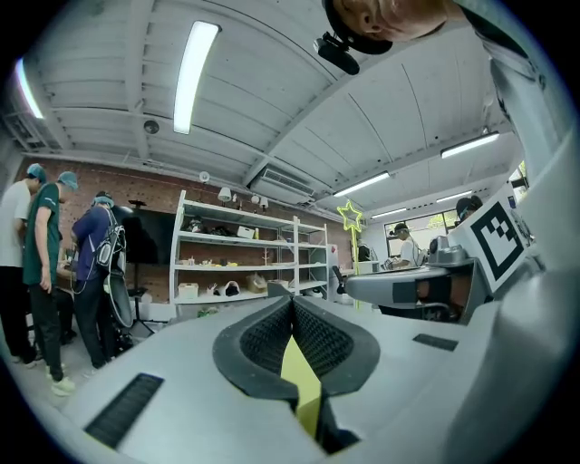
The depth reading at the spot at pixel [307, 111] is 1.41 metres.
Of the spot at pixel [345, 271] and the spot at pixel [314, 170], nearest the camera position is the spot at pixel [314, 170].
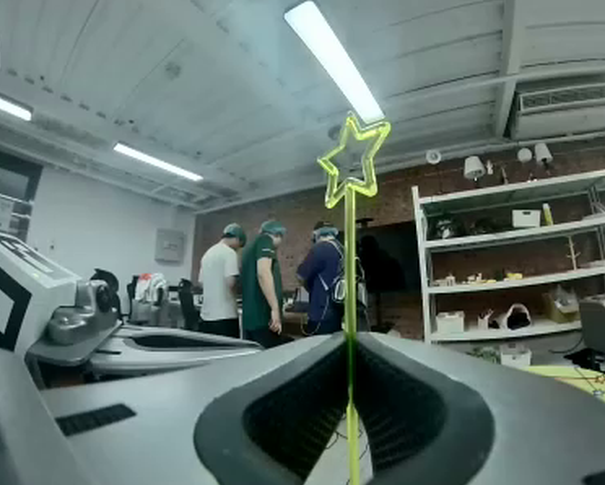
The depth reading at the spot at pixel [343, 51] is 1.32 metres.
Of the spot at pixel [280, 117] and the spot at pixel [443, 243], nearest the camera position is the spot at pixel [443, 243].
